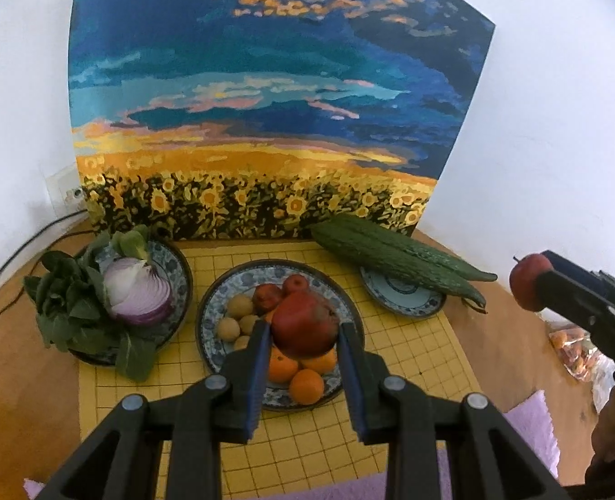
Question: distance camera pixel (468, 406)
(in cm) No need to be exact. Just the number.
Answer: 6

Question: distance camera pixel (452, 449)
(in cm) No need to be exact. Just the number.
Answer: 6

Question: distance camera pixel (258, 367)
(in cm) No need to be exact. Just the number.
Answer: 9

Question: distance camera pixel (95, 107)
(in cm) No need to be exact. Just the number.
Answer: 20

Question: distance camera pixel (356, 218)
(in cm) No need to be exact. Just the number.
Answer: 38

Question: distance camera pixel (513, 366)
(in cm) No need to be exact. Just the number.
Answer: 33

